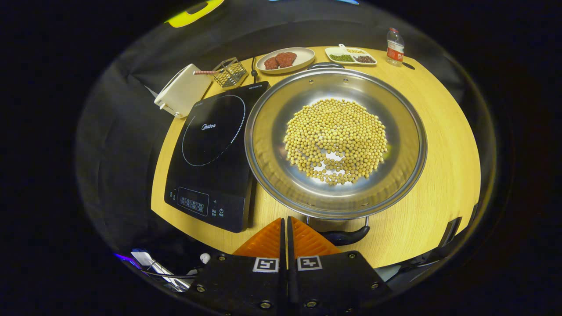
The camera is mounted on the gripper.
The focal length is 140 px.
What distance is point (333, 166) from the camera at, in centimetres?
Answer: 20.2 centimeters
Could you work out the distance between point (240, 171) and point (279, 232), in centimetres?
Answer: 14.3 centimeters
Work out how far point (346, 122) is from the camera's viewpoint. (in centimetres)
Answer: 21.4 centimeters
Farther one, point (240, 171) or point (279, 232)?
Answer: point (240, 171)
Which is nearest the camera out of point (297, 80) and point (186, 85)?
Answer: point (297, 80)
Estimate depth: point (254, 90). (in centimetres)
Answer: 28.0 centimeters
